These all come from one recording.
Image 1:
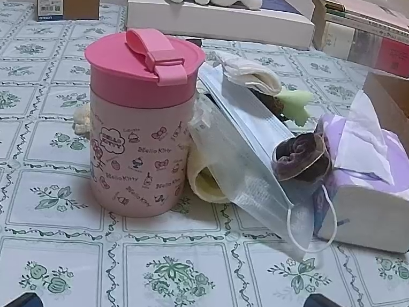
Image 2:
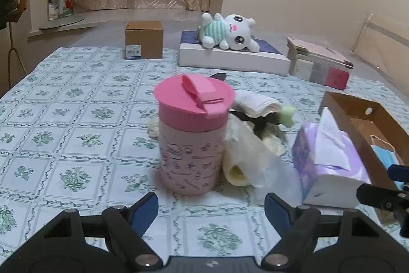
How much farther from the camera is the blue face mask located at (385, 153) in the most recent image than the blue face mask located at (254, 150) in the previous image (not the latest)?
8.5 centimetres.
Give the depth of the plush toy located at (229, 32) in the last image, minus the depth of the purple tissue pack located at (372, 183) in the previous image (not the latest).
30.3 centimetres.
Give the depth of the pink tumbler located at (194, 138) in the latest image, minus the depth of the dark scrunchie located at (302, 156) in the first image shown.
-8.1 centimetres.
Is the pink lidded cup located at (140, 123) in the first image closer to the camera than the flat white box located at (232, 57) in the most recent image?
Yes.
